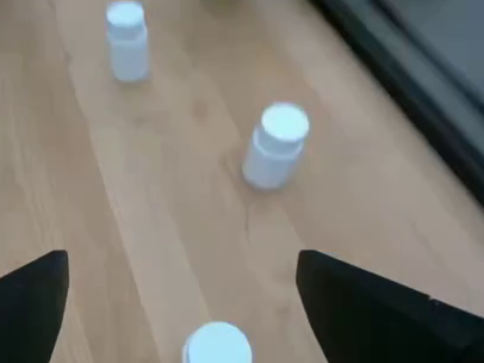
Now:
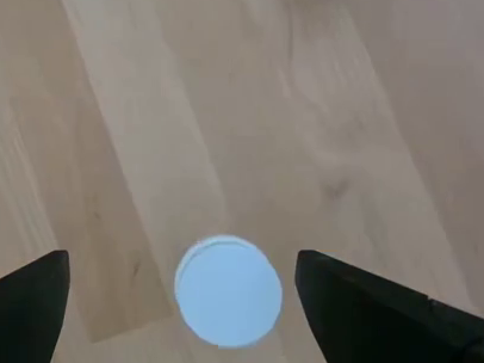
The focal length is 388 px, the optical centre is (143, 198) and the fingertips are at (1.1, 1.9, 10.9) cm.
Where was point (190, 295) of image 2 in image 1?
[200, 351]
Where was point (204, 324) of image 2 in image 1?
out of view
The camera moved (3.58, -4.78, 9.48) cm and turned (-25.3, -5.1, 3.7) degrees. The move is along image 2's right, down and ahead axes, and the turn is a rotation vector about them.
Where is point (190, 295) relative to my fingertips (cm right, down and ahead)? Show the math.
Same point in image 1: (200, 351)
Lens distortion: small
With the camera's turn undone = (200, 351) rotated by (25.3, 5.1, -3.7) degrees = (235, 169)
Parallax in y = 169 − 295 = -126 px
Pixels from centre = 169 − 198 = -29 px
Depth = (focal length × move down − pixels from centre × move ahead) / parallax = (388 × (-4.78) − (-29) × 9.48) / (-126) = (-1854.64 − (-274.92)) / (-126) = -1579.72 / (-126) = 12.5 cm
Right of the camera = (x − centre x) × depth / focal length = (190 − 143) × 12.5 / 388 = 1.5 cm
Down from the camera = (y − centre y) × depth / focal length = (295 − 198) × 12.5 / 388 = 3.1 cm
From the fingertips = (right, down, depth) − fingertips = (1.5, 3.1, 12.5) − (1.1, 1.9, 10.9) = (0.4, 1.2, 1.6) cm
Between the fingers? maybe
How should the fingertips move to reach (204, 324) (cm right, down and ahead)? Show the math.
Same point in image 1: out of view, so can't triangulate
Depth ≈ 13.0 cm
Right of the camera = (x − centre x) × depth / focal length = (204 − 143) × 13.0 / 388 = 2.0 cm
Down from the camera = (y − centre y) × depth / focal length = (324 − 198) × 13.0 / 388 = 4.2 cm
From the fingertips = (right, down, depth) − fingertips = (2.0, 4.2, 13.0) − (1.1, 1.9, 10.9) = (0.9, 2.3, 2.1) cm
Between the fingers? no
